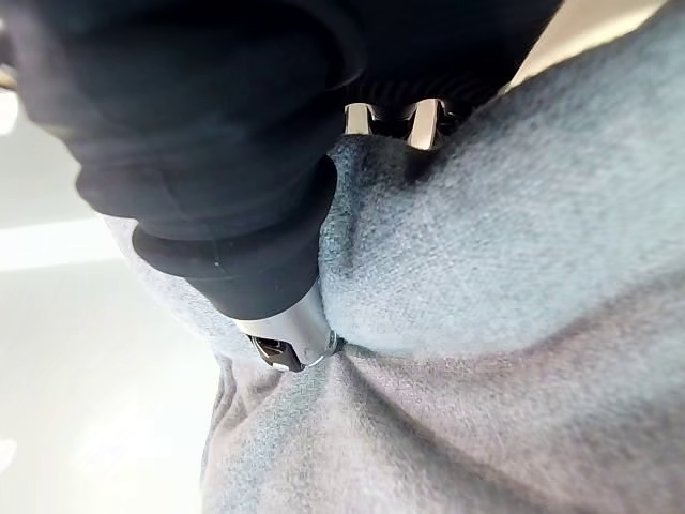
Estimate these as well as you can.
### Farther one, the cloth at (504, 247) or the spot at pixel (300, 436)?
The spot at pixel (300, 436).

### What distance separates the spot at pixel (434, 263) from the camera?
Around 6.1 centimetres.

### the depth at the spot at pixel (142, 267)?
Around 9.0 centimetres.

